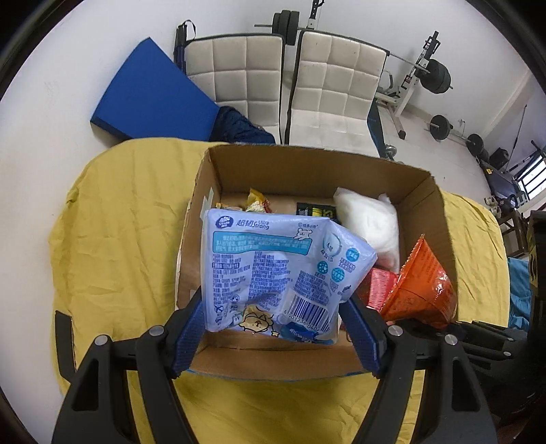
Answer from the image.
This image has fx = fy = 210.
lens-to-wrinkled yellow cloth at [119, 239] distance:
28.0 centimetres
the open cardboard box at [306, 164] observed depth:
26.4 centimetres
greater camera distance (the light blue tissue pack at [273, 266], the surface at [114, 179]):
the surface at [114, 179]
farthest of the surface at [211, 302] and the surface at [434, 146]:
the surface at [434, 146]
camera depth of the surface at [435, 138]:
160.4 centimetres
